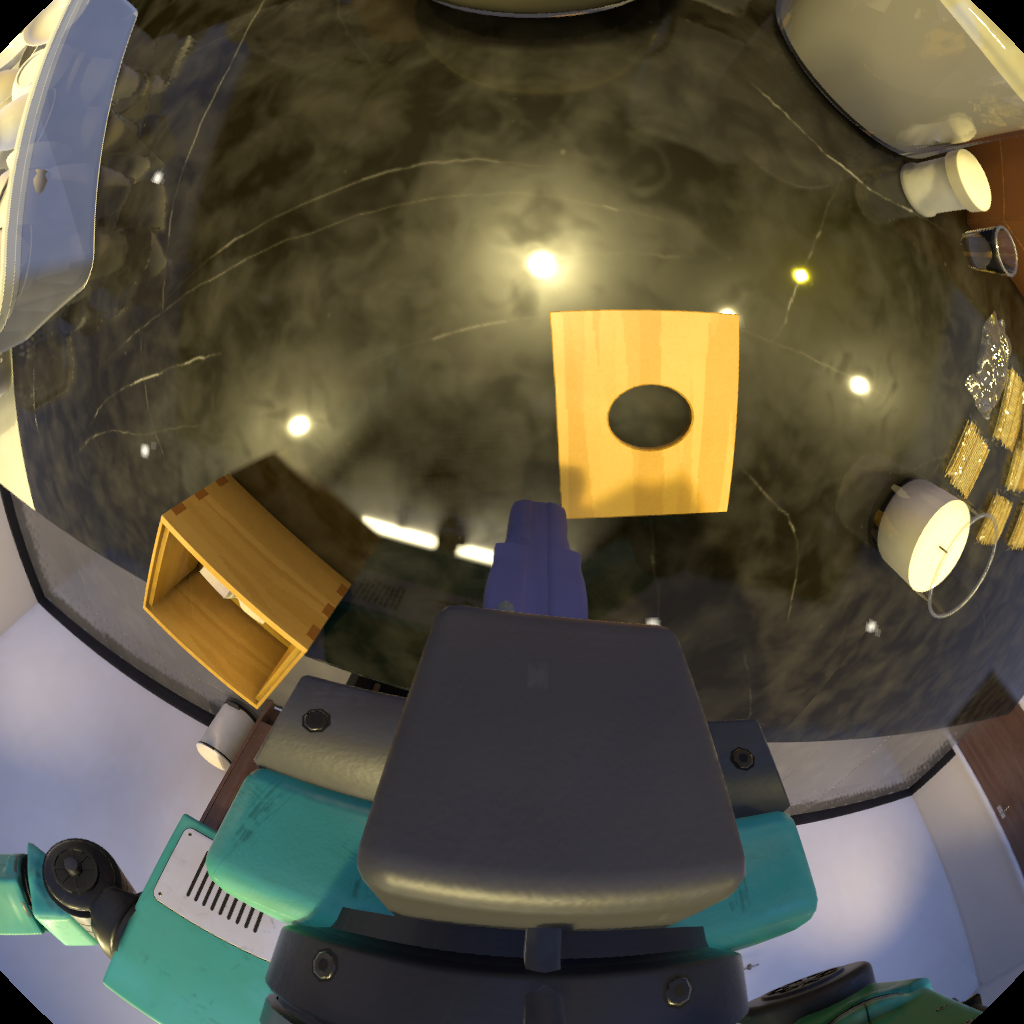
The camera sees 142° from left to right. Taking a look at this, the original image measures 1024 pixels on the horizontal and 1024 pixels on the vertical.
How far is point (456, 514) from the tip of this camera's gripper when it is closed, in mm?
104

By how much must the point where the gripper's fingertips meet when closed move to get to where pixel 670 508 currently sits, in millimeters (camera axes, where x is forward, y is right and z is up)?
(74, 87, 5)

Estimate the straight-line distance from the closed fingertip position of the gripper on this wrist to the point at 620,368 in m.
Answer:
0.104

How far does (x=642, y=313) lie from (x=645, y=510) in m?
0.116

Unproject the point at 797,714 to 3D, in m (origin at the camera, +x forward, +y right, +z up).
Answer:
(0.332, 0.305, -0.216)

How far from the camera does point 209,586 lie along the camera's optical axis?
30.2 centimetres

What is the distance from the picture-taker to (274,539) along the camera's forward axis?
26.2 cm

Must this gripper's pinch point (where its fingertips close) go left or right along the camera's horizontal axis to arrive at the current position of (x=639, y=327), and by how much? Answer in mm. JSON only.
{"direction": "right", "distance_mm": 58}

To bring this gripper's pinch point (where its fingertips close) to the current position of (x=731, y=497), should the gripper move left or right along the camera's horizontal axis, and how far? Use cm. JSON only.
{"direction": "right", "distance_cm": 13.1}

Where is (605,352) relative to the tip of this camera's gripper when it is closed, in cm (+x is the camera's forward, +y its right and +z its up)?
(3.9, 4.0, 8.9)

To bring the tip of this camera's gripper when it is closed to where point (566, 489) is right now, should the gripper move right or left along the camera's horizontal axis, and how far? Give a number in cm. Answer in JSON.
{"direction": "right", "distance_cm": 2.2}

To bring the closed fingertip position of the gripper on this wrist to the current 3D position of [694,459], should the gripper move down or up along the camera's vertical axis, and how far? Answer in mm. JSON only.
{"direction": "up", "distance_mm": 34}

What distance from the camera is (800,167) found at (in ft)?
0.473

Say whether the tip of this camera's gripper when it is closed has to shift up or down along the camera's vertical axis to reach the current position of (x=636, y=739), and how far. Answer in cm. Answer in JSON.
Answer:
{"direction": "down", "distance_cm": 1.8}

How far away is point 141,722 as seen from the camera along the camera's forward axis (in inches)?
66.73

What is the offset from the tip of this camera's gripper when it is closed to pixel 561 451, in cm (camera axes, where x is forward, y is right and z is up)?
(6.5, 1.8, 3.8)

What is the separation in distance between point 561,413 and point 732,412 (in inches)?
4.01

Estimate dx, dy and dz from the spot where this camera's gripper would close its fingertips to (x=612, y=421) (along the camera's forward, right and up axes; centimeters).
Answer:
(6.0, 4.7, 5.5)

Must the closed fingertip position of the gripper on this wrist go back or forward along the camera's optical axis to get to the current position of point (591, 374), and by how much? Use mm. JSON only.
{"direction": "forward", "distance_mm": 45}

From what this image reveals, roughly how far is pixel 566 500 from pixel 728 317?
0.145 m
